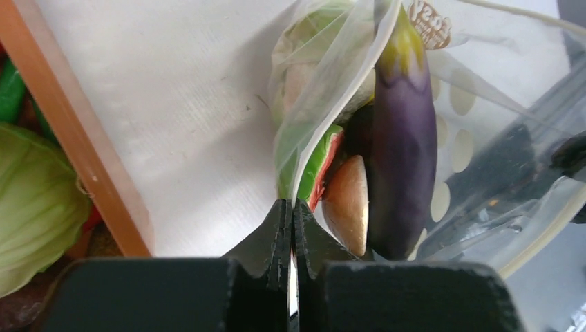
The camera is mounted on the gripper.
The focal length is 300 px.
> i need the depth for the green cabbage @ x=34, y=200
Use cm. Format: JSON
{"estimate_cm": 14.4}
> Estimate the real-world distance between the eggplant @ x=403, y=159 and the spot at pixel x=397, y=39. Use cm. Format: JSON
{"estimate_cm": 6.2}
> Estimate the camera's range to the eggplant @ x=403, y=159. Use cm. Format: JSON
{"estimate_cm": 16.4}
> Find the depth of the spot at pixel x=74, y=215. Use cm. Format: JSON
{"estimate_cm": 16.3}
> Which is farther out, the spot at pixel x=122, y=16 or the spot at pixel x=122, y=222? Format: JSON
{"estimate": "spot at pixel x=122, y=16"}
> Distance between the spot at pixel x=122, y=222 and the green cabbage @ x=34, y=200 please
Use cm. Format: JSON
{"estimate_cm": 5.4}
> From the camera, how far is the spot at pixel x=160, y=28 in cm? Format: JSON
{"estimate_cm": 26.5}
